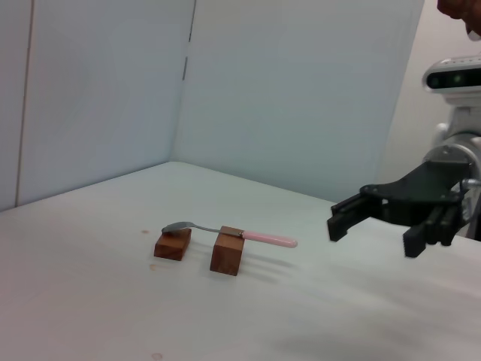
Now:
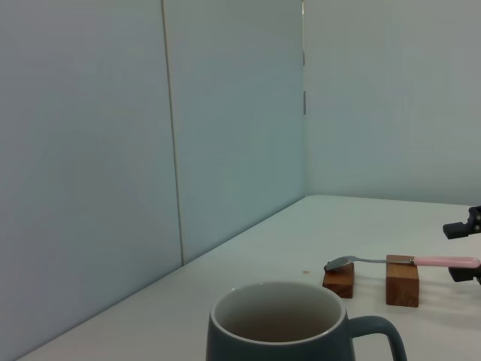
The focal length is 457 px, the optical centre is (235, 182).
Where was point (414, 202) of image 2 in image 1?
[264, 185]
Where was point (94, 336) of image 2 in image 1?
out of view
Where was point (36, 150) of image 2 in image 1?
out of view
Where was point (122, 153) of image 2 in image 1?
out of view
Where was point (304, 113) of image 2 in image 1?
[182, 79]
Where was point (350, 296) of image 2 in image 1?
[179, 259]
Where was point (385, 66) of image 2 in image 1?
[264, 52]
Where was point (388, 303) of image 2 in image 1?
[211, 269]
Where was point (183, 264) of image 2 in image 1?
[16, 205]
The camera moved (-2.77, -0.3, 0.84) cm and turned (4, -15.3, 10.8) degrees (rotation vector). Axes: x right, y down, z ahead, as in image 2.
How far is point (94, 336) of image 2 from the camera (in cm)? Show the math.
Match in image 1: out of view, so can't triangulate
Depth ≈ 42.9 cm
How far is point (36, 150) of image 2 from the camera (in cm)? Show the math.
Match in image 1: out of view, so can't triangulate
Depth ≈ 39.7 cm
